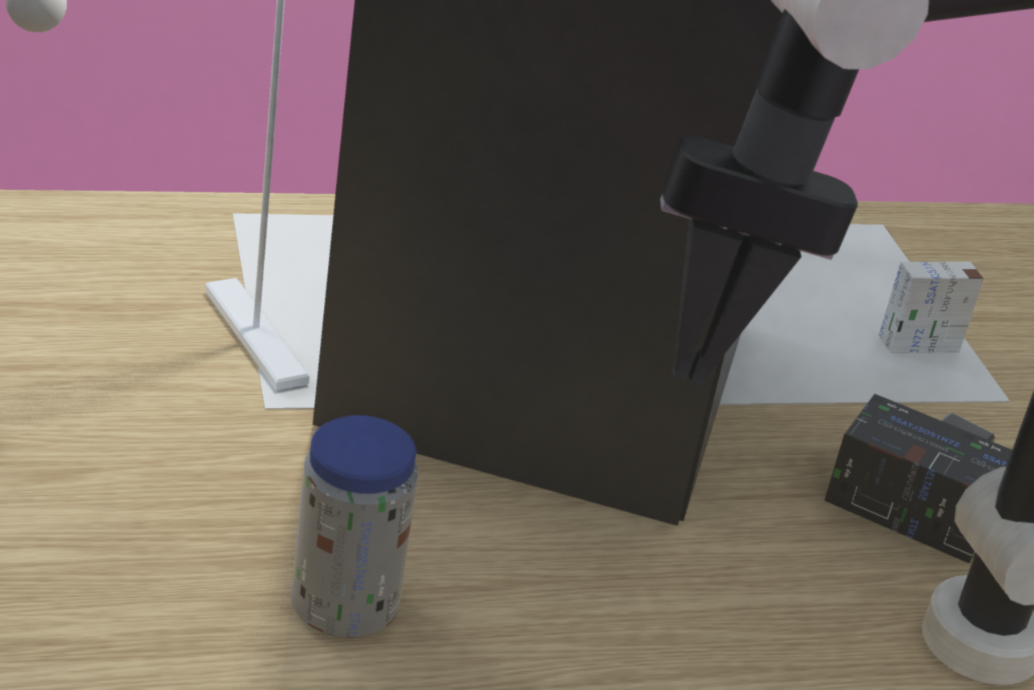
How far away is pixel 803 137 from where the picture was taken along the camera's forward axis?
104.3 centimetres

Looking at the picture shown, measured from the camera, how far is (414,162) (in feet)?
4.403

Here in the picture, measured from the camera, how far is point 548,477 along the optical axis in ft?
4.780

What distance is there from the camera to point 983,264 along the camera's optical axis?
1.887m

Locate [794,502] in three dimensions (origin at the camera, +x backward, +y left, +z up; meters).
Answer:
(-1.500, -0.228, -0.129)

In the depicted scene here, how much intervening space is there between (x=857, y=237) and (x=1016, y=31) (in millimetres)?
3322

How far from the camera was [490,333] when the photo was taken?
4.597 ft

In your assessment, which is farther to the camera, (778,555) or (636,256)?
(778,555)

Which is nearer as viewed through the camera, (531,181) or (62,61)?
(531,181)

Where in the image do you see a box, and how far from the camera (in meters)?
(930, 307), 1.690 meters

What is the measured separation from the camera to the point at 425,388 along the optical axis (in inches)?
56.83

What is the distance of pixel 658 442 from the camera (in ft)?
4.635

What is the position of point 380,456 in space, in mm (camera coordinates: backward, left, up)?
(-1232, 92, -75)

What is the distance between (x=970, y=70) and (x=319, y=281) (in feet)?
11.074

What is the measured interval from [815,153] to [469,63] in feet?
1.064

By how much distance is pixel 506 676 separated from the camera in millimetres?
1282

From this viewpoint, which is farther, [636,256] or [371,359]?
[371,359]

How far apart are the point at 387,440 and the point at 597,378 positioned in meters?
0.215
